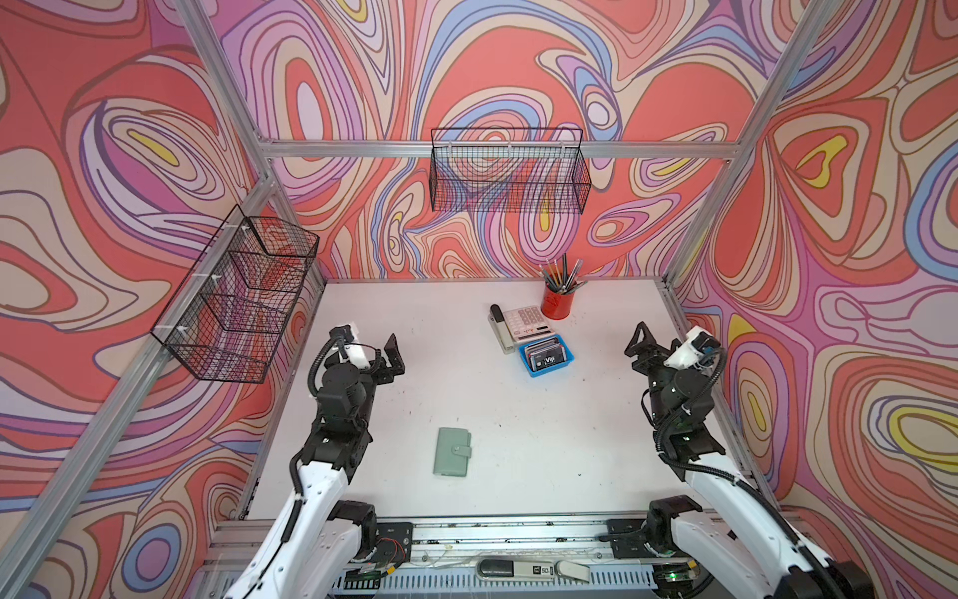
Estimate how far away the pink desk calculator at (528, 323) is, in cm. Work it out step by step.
Physical size ≈ 12.3 cm
Edges: (509, 327), (547, 319)
Size in pixels = sqrt((547 - 509)^2 + (327 - 319)^2) = 39 px
Focal length ≈ 370 px
Depth = focal length * physical size / size in pixels = 370 * 12.3 / 39 = 116.7 cm
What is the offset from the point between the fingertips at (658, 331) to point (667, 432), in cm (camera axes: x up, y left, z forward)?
-16.1, 6.5, -16.5
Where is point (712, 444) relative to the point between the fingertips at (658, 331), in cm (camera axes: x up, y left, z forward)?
-17.5, -0.2, -18.0
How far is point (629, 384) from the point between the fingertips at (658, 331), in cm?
26.7
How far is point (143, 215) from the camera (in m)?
0.611
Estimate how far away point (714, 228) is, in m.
1.066
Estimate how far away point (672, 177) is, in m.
1.017
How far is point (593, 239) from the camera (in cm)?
118.6
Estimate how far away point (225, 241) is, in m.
0.779
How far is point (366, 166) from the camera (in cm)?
98.2
